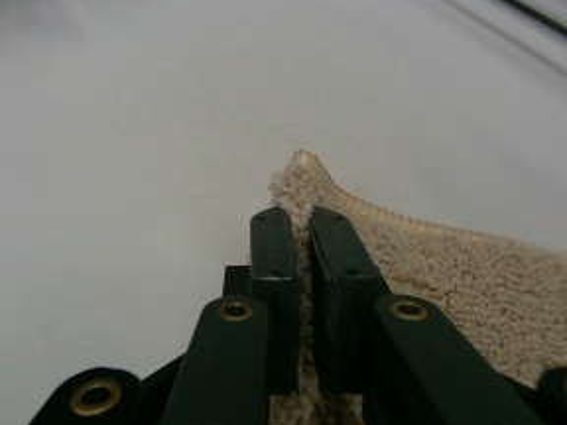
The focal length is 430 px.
Distance from the point at (215,105) to the beige towel at (473,294)?
14.2 cm

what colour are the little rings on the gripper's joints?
they're a brassy gold colour.

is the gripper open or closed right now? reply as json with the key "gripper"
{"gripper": "closed"}

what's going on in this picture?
a black robot gripper is pinching the edge of a fuzzy beige cloth near its corner, over a plain white surface.

Tell me how far into the scene the beige towel at (473,294) sits, measured from the camera.
13.4 cm

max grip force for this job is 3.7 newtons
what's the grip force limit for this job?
the grip force limit is 3.7 newtons.

